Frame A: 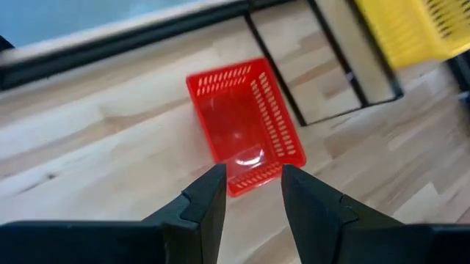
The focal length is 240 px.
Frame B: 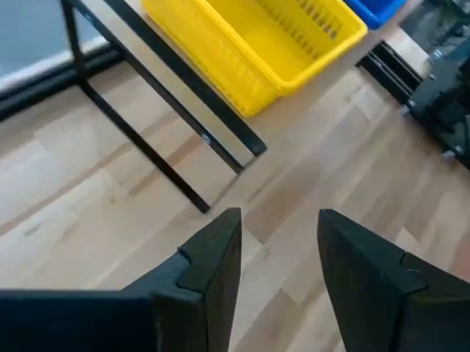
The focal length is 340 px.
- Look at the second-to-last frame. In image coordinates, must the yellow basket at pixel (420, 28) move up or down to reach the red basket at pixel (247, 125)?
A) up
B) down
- B
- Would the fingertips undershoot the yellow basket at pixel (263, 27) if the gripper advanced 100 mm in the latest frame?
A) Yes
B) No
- A
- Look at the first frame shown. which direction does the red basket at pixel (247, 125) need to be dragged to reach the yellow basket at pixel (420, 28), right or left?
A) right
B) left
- A
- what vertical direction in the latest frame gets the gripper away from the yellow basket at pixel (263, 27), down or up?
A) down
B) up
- A
